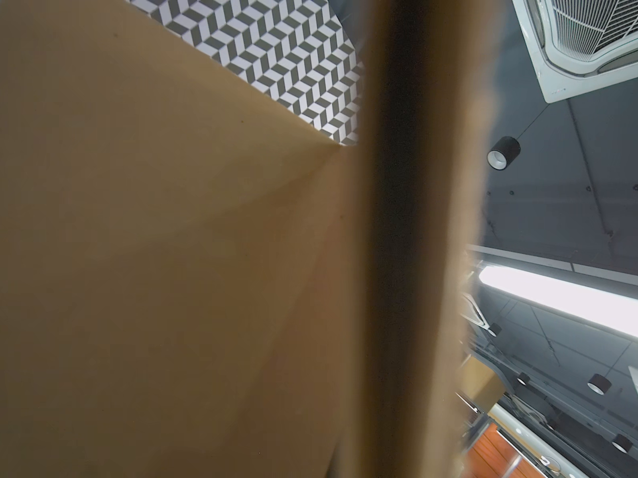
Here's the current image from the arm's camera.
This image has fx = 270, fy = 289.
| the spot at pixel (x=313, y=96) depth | 25.5 inches |
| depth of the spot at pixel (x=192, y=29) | 22.3 inches |
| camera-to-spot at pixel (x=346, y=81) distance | 26.2 inches |
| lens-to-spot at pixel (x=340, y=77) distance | 26.0 inches |
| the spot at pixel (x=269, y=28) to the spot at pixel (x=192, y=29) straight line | 5.8 inches |
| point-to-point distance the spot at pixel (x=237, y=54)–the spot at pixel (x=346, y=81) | 9.6 inches |
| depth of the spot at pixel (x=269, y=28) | 23.7 inches |
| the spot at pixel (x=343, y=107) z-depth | 26.4 inches |
